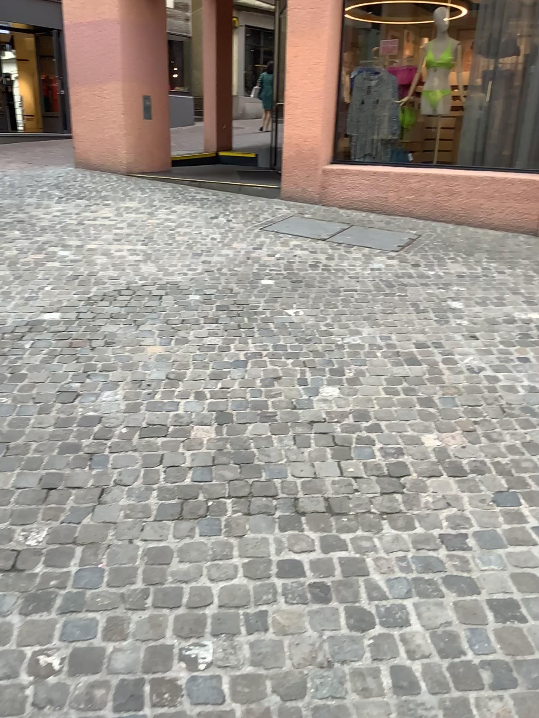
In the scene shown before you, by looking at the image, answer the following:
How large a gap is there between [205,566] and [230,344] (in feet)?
5.36

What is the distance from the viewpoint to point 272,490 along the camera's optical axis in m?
2.29

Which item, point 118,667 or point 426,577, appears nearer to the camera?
point 118,667

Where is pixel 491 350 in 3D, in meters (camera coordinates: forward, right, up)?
(3.36, 1.25, 0.00)

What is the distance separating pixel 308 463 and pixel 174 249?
9.89 feet

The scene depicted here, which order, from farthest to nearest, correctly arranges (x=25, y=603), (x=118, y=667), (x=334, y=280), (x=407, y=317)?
(x=334, y=280)
(x=407, y=317)
(x=25, y=603)
(x=118, y=667)

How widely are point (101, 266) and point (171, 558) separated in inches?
123

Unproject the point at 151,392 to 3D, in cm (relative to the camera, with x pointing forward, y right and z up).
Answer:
(293, -57, -20)

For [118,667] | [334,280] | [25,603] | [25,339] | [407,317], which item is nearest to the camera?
[118,667]

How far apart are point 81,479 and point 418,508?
129cm

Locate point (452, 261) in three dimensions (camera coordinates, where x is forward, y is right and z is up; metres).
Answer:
(4.92, 1.51, 0.74)

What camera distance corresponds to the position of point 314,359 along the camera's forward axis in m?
3.25

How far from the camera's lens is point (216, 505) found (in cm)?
221

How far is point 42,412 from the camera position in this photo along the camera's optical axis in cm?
276

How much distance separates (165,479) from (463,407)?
1.43 m

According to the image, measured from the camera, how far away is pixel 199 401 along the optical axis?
287cm

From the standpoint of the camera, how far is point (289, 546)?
2.02 meters

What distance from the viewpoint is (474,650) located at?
5.46 feet

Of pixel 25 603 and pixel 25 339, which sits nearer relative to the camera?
pixel 25 603

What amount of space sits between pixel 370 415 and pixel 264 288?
1.68 m

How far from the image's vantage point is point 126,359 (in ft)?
10.6

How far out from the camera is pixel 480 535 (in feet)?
6.78
